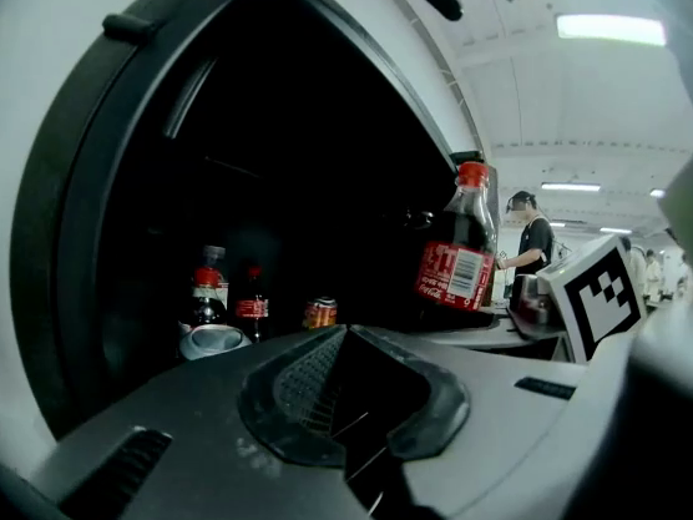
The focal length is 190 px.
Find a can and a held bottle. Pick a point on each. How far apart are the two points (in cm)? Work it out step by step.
Can: pixel (319, 313), depth ≈ 32.4 cm
Held bottle: pixel (461, 250), depth ≈ 12.0 cm
Offset in the image plane ≈ 18.1 cm
Depth offset = 32.4 - 12.0 = 20.4 cm
Distance = sqrt(offset in the image plane^2 + depth offset^2) = sqrt(18.1^2 + 20.4^2) = 27.3 cm
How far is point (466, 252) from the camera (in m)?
0.12
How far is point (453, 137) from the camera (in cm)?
146.4
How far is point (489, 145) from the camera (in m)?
2.15
